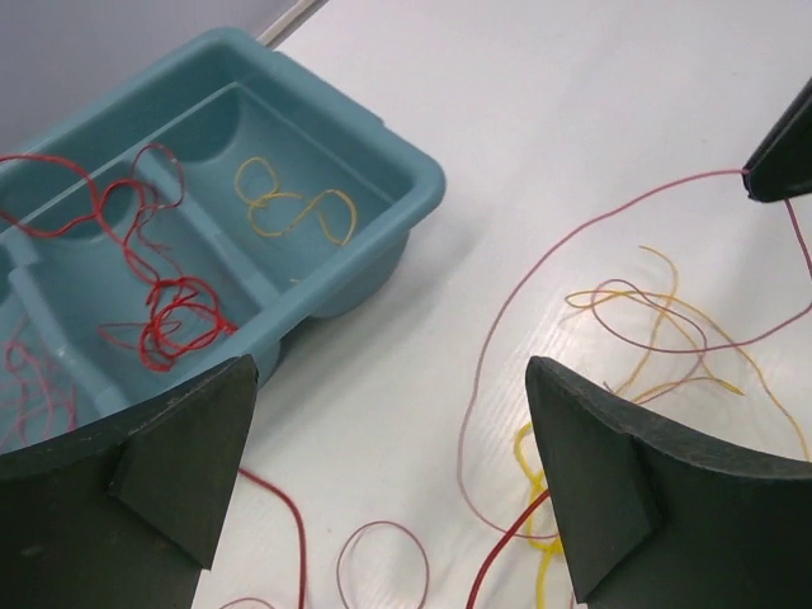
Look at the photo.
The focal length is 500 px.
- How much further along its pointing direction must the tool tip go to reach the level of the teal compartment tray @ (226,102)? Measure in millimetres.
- 364mm
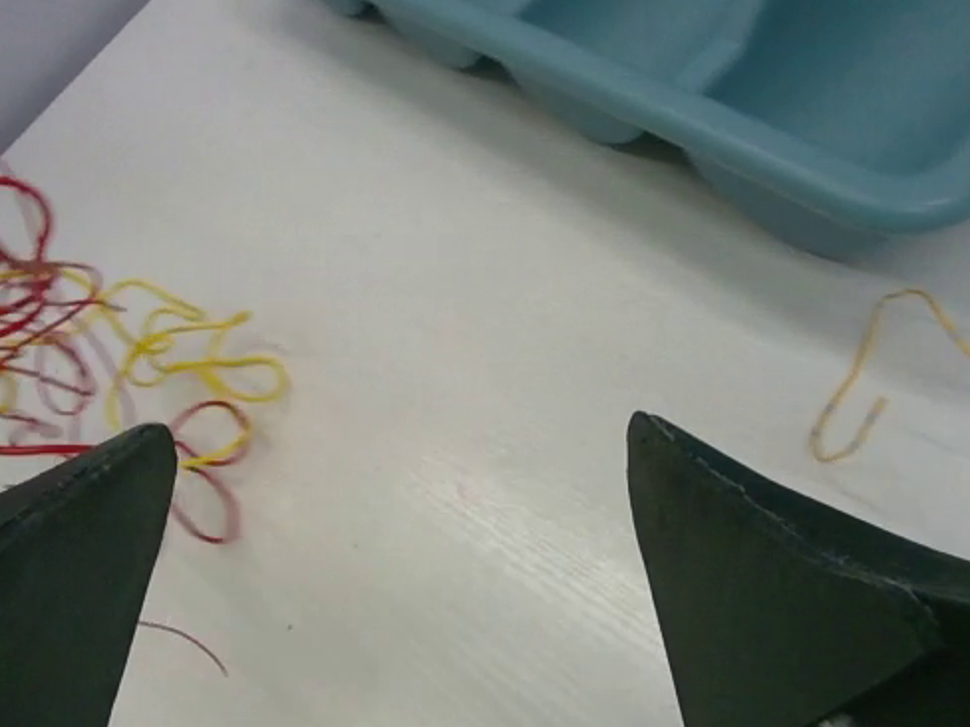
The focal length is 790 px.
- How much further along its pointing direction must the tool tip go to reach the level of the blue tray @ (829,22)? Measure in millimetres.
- 263mm
